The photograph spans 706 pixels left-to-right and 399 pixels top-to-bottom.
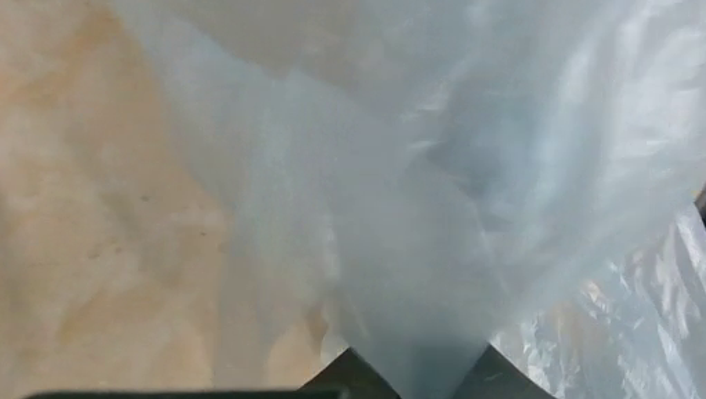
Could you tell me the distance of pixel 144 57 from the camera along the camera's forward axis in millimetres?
206

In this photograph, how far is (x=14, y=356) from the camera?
181 mm

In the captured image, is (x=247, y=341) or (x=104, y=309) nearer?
(x=104, y=309)

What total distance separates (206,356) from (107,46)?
0.107 metres

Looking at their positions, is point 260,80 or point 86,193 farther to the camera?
point 260,80

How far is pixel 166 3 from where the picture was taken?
214 mm

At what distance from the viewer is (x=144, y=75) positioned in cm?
20.5

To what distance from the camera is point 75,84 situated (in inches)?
7.63

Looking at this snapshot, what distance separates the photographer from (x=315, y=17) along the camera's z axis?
233 mm

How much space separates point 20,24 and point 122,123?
0.126 feet

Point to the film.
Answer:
[492,158]

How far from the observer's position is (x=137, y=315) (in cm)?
19.9

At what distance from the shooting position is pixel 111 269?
0.196m

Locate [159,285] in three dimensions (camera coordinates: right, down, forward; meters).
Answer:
(-0.062, 0.028, 0.204)

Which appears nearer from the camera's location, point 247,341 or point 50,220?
point 50,220

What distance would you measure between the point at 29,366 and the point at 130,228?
0.048 m

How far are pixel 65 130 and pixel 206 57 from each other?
0.175ft

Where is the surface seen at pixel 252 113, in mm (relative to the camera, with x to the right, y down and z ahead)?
(-35, -31, 221)
